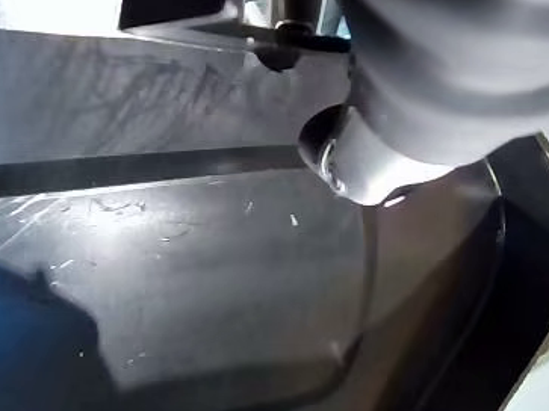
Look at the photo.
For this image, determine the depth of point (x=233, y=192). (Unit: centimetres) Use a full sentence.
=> Point (x=233, y=192) lies at roughly 17.0cm from the camera.
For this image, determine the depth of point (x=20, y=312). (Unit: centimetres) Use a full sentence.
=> Point (x=20, y=312) lies at roughly 16.0cm from the camera.
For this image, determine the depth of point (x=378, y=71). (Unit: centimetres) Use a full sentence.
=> Point (x=378, y=71) lies at roughly 6.5cm from the camera.
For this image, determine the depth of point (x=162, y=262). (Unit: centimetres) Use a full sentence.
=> Point (x=162, y=262) lies at roughly 17.0cm from the camera.
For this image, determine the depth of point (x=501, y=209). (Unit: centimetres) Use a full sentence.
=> Point (x=501, y=209) lies at roughly 21.3cm from the camera.
